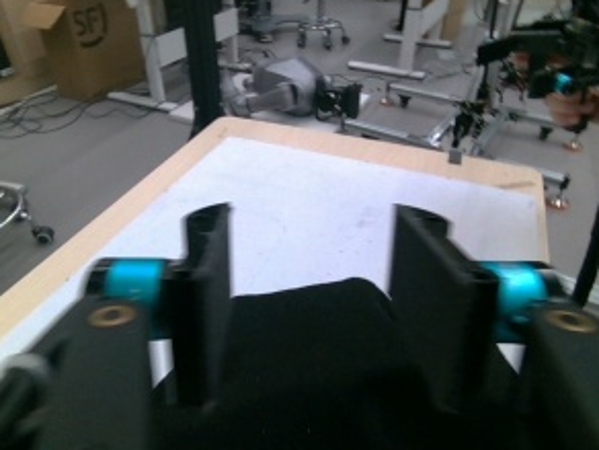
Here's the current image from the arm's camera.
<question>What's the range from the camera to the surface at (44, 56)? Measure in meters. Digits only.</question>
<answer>2.60</answer>
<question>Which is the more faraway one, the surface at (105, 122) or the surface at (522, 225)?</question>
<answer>surface at (105, 122)</answer>
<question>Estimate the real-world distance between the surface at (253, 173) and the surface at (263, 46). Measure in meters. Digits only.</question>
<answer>2.98</answer>
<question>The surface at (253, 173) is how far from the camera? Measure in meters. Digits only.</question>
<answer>0.70</answer>
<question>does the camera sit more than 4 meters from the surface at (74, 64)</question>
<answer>Nope</answer>
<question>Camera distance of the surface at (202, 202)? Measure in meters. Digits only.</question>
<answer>0.64</answer>
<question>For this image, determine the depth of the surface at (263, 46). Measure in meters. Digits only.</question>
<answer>3.38</answer>
